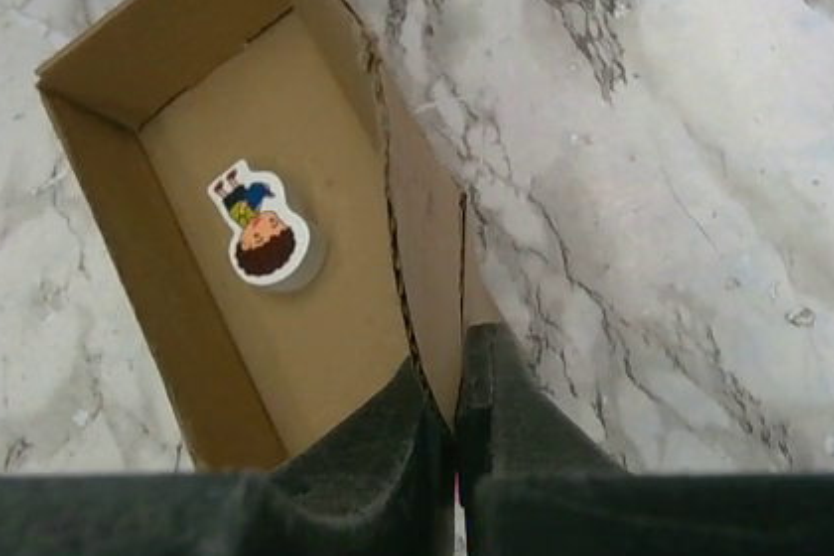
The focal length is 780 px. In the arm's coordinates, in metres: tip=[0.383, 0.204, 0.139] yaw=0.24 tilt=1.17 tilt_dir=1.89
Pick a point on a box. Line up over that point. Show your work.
Box: at (241, 56)
Going straight down, the gripper lands at: (466, 333)
Offset right in the image ≈ -0.116 m
Offset up in the image ≈ 0.133 m
Image right, in the arm's axes = (cos(yaw), sin(yaw)) = (cos(0.24), sin(0.24)) = (0.971, 0.238)
Image up, in the arm's axes = (-sin(yaw), cos(yaw)) = (-0.238, 0.971)
Move = offset right * image right + offset up * image up = -0.116 * (0.971, 0.238) + 0.133 * (-0.238, 0.971) = (-0.144, 0.102) m
Target = tip + move = (0.383, 0.204) + (-0.144, 0.102) = (0.239, 0.306) m
Length of the move = sqrt((-0.144)^2 + 0.102^2) = 0.176 m
Lined up to begin with (within 0.02 m)? 0.176 >= 0.02, so no
